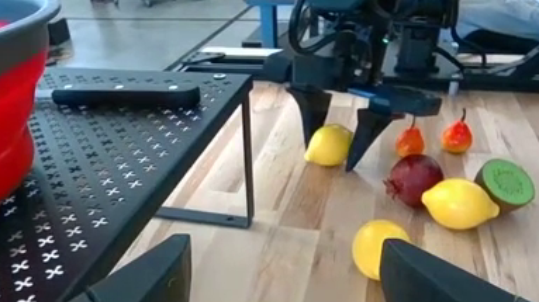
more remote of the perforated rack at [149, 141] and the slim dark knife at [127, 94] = The slim dark knife.
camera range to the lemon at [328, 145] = 0.486 m.
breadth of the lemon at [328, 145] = 0.043 m.
